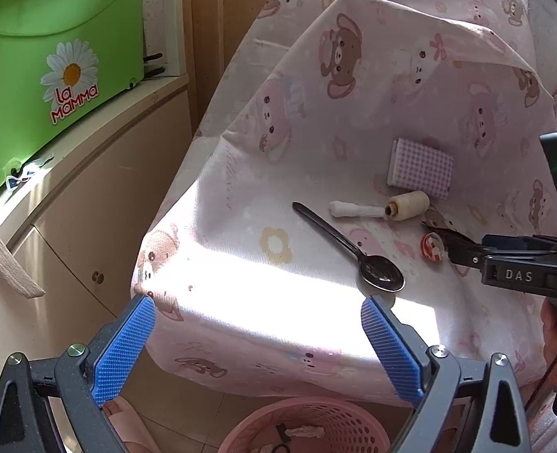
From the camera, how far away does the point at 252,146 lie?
0.23m

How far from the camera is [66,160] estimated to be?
0.768ft

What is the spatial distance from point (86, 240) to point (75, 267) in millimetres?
47

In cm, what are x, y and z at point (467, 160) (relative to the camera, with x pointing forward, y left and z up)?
(23.8, -23.1, 7.8)

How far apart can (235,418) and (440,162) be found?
0.57 m

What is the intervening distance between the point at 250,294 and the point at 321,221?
8.6cm

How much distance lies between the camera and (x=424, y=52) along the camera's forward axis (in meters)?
0.17

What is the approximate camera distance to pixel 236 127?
0.22 metres

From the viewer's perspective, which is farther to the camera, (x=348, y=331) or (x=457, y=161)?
(x=457, y=161)

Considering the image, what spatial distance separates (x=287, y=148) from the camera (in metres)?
0.24

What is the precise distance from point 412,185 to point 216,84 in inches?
23.79

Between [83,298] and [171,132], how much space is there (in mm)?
372

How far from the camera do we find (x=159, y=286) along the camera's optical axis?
0.526 feet

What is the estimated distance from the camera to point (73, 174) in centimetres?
25.5

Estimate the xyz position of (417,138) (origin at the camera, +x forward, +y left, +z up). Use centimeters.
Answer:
(24.8, -16.1, 9.9)

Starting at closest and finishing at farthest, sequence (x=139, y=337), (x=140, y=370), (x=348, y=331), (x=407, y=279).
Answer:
1. (x=139, y=337)
2. (x=348, y=331)
3. (x=407, y=279)
4. (x=140, y=370)

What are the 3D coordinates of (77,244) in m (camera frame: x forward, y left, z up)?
(0.287, 0.293, -0.027)

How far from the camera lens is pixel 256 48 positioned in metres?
0.26

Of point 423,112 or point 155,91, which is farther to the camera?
point 155,91

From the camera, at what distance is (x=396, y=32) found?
17.9 centimetres

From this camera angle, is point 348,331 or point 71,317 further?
point 71,317

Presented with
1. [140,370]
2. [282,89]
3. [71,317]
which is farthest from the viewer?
[140,370]

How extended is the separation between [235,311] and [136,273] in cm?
7.9
